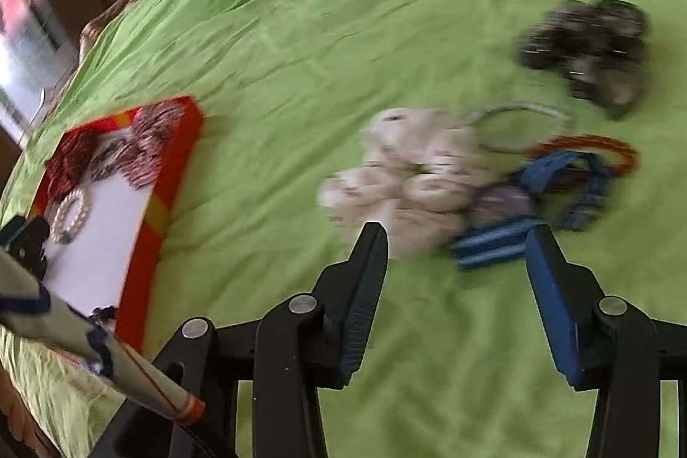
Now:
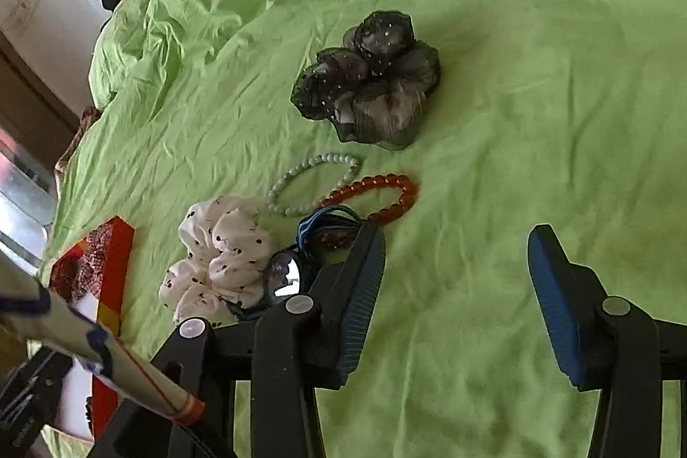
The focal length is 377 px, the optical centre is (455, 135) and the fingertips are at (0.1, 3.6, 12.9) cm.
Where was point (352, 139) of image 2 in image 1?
[584, 98]
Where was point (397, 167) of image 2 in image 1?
[615, 134]
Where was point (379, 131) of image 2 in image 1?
[604, 99]
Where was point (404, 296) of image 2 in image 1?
[637, 241]
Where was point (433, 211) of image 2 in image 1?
[663, 177]
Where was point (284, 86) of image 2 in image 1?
[463, 23]
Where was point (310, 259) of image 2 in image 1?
[539, 198]
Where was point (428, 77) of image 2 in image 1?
[643, 68]
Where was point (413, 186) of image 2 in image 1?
[634, 154]
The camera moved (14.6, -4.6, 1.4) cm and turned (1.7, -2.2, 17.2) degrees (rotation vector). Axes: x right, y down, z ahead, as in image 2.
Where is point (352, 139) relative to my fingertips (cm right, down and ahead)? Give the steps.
Same point in image 1: (584, 98)
Lens distortion: small
Corrected for the turn = (584, 98) rotated by (-1.7, 2.2, -17.2) degrees = (584, 70)
Shift in x = 584 − 352 = 232 px
Pixels from centre = 584 − 455 = 129 px
Depth = (focal length × move right − pixels from centre × move ahead) / shift = (377 × 14.6 − 129 × 1.4) / 232 = (5504.2 − 180.6) / 232 = 5323.6 / 232 = 22.9 cm
Right of the camera = (x − centre x) × depth / focal length = (352 − 455) × 22.9 / 377 = -6.3 cm
Down from the camera = (y − centre y) × depth / focal length = (139 − 135) × 22.9 / 377 = 0.2 cm
From the fingertips = (right, down, depth) − fingertips = (-6.3, 0.2, 22.9) − (0.1, 3.6, 12.9) = (-6.4, -3.4, 10.0) cm
Between the fingers? no
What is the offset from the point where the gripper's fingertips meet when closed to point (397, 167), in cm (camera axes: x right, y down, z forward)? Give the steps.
Same point in image 1: (615, 134)
Lens distortion: small
Corrected for the turn = (615, 134) rotated by (-1.7, 2.2, -17.2) degrees = (626, 95)
Shift in x = 626 − 397 = 229 px
Pixels from centre = 626 − 455 = 171 px
Depth = (focal length × move right − pixels from centre × move ahead) / shift = (377 × 14.6 − 171 × 1.4) / 229 = (5504.2 − 239.4) / 229 = 5264.8 / 229 = 23.0 cm
Right of the camera = (x − centre x) × depth / focal length = (397 − 455) × 23.0 / 377 = -3.5 cm
Down from the camera = (y − centre y) × depth / focal length = (167 − 135) × 23.0 / 377 = 2.0 cm
From the fingertips = (right, down, depth) − fingertips = (-3.5, 2.0, 23.0) − (0.1, 3.6, 12.9) = (-3.6, -1.6, 10.1) cm
Between the fingers? no
